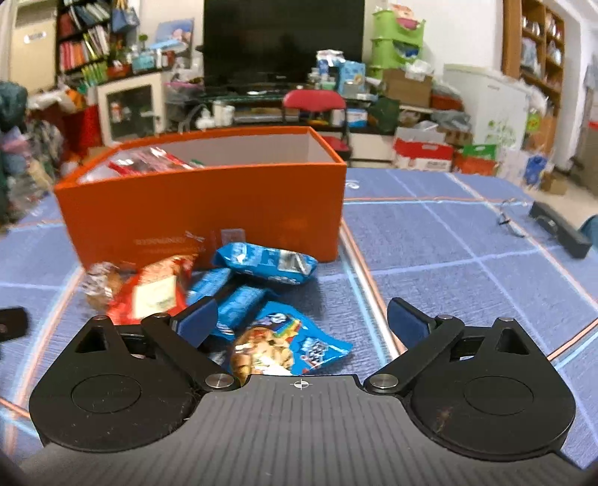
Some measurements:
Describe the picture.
A gripper faces an open orange box and some snack packets on a blue checked cloth, with a cluttered room behind.
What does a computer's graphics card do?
It processes and renders images for display on a screen.
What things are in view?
Orange box, snack packets, checked cloth, television, shelves, gripper
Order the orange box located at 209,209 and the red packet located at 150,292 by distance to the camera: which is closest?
The red packet.
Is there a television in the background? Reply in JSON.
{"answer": "yes"}
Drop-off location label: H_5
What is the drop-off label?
H_5
